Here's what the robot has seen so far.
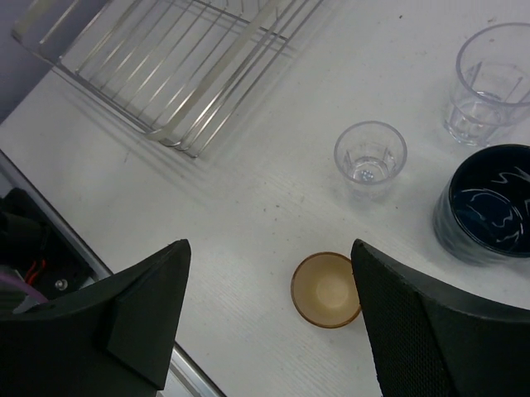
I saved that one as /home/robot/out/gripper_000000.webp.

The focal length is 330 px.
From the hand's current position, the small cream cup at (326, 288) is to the right.
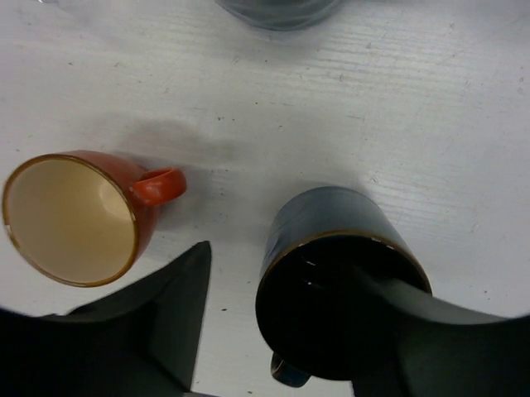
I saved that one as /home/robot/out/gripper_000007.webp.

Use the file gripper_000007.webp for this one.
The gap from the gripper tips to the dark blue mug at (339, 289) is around 1.6 inches.
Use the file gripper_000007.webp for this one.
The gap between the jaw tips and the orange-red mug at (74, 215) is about 4.2 inches.
